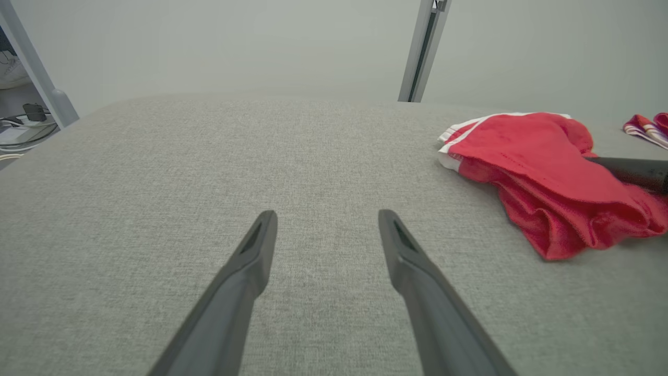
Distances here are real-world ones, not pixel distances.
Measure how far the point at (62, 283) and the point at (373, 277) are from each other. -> Approximately 18.9 cm.
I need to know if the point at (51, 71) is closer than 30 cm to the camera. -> Nope
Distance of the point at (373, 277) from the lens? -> That's 16.0 cm.
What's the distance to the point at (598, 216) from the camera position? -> 15.8 cm.
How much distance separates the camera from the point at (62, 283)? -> It's 14.6 cm away.
